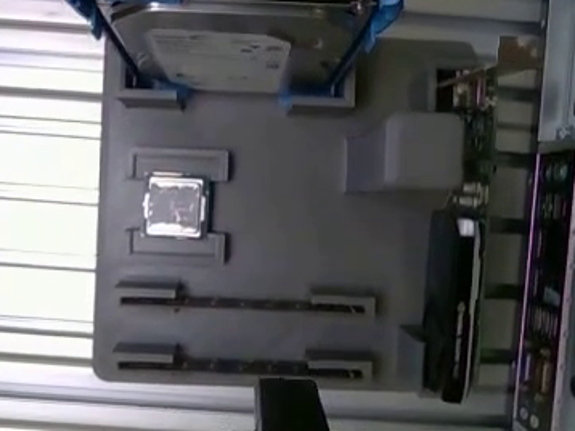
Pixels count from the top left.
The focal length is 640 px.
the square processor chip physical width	1.4 inches
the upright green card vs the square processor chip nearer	the upright green card
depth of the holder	14.5 inches
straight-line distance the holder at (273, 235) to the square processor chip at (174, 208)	2.3 inches
